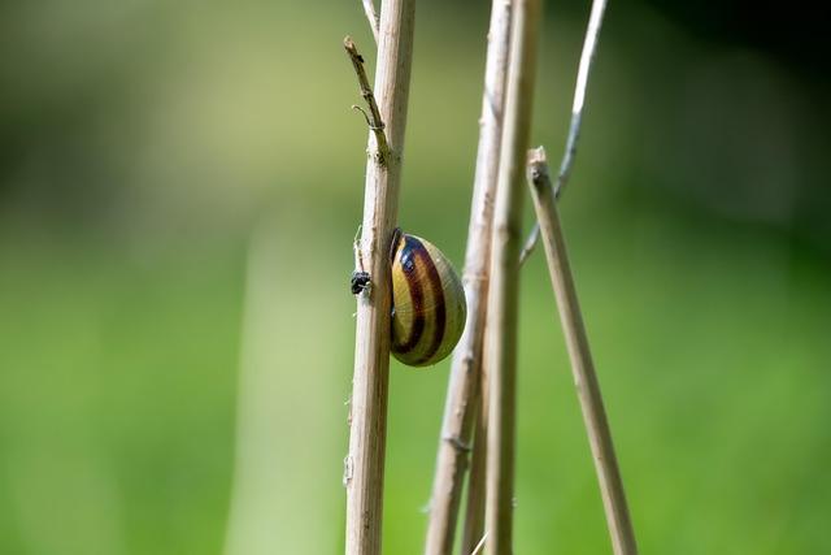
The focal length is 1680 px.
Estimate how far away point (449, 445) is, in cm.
29.5
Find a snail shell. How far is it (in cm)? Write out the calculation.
Pixel: (423, 302)
Opposite edges: (417, 237), (430, 364)
Size in pixels = √((430 - 417)² + (364 - 237)²) = 128 px
Actual size ≈ 2.0 cm
Depth = focal length × actual size / size in pixels = 1680 × 2.0 / 128 = 26.2 cm
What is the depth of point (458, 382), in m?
0.294
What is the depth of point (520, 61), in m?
0.227
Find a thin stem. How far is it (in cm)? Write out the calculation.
Pixel: (369, 100)
Opposite edges: (348, 37), (386, 163)
Size in pixels = √((386 - 348)² + (163 - 37)²) = 132 px
Actual size ≈ 2.0 cm
Depth = focal length × actual size / size in pixels = 1680 × 2.0 / 132 = 25.5 cm
